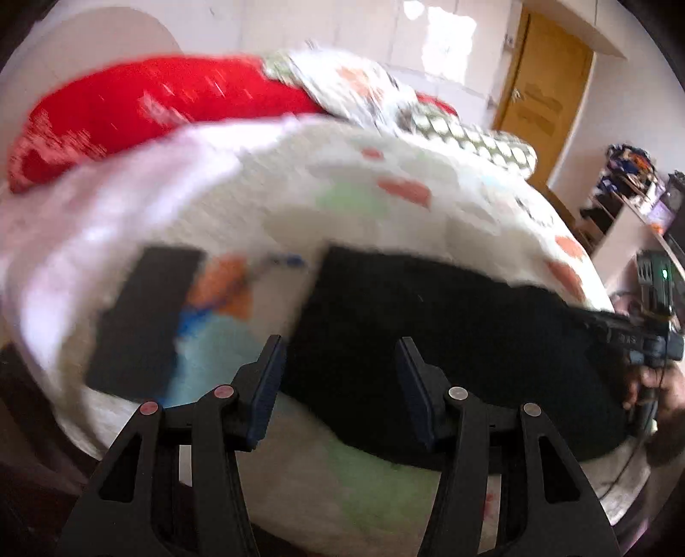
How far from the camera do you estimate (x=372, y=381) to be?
157 millimetres

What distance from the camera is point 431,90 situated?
5.207 ft

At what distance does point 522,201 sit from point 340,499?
0.624m

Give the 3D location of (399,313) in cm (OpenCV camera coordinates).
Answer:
(4.3, 2.4, 18.5)

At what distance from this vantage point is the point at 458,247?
1.013ft

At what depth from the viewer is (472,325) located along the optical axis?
186 millimetres

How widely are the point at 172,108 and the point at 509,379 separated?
744mm

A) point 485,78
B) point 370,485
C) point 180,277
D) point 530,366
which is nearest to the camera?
point 370,485

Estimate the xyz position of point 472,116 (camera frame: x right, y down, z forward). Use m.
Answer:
(1.084, -1.335, 1.655)

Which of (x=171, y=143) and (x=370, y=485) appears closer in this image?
(x=370, y=485)

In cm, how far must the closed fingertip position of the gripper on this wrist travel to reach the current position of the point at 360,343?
4.4

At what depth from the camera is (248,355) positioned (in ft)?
0.575

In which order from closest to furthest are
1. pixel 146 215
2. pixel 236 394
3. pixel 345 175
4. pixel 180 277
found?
pixel 236 394
pixel 180 277
pixel 146 215
pixel 345 175

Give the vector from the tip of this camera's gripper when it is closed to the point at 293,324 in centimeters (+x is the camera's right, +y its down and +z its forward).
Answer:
(-3.2, -0.4, 5.4)

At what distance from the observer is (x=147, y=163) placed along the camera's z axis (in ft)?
1.320

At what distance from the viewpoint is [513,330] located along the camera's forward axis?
18.8 cm

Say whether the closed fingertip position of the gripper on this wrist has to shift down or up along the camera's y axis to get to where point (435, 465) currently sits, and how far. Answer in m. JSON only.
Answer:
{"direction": "down", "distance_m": 0.086}

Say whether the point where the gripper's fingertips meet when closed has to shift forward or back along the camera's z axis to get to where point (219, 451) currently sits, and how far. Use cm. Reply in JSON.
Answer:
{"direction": "back", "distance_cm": 8.0}

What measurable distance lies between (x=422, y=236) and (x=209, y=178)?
1.040 ft

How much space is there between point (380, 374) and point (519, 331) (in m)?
0.134

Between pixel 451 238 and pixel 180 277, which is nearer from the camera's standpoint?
pixel 180 277

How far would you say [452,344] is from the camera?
0.572 ft

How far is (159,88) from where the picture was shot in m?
0.373

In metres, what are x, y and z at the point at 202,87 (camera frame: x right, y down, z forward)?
(-0.323, -0.454, 0.437)

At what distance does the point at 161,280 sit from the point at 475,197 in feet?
1.647

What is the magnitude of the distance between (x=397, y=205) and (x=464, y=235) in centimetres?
10.3

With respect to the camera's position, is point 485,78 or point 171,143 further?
point 485,78
